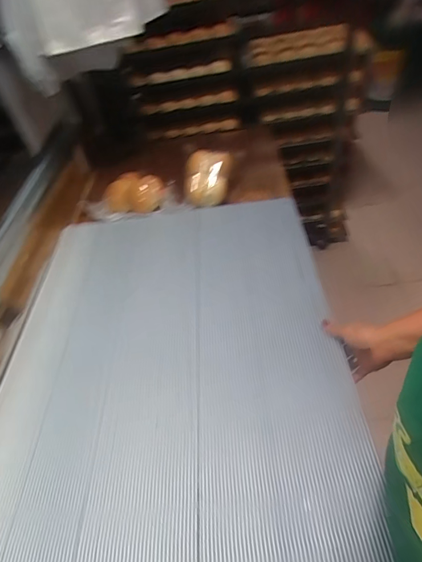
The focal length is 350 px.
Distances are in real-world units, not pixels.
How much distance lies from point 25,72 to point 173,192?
43.9 centimetres

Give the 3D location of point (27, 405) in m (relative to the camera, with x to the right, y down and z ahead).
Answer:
(-0.315, 0.214, 0.604)

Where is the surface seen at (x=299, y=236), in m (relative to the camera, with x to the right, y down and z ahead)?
(0.244, -0.122, 0.966)

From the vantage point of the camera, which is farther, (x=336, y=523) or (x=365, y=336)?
(x=365, y=336)

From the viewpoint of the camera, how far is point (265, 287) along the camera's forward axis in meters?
0.977

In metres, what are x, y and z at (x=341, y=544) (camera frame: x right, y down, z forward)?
(0.159, 0.319, 0.426)

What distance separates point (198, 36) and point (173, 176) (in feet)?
1.678

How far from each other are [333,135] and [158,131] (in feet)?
2.248

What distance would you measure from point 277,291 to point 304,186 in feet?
2.515

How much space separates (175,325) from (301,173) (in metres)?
0.947

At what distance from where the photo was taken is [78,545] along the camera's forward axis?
449mm

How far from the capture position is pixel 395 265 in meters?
1.997

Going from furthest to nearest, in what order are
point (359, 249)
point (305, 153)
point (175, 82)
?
point (359, 249)
point (305, 153)
point (175, 82)

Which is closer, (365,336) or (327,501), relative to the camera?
(327,501)

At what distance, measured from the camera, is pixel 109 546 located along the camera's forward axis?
446 mm

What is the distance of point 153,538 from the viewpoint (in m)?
0.442

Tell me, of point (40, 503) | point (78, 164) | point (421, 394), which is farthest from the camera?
point (78, 164)

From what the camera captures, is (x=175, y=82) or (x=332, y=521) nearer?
(x=332, y=521)

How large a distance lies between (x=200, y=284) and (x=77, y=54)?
63.0 cm

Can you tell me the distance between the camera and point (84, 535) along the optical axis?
456 mm

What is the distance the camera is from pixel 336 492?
0.464 m

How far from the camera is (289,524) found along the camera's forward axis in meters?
0.442

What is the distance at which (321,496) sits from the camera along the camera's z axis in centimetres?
46.2
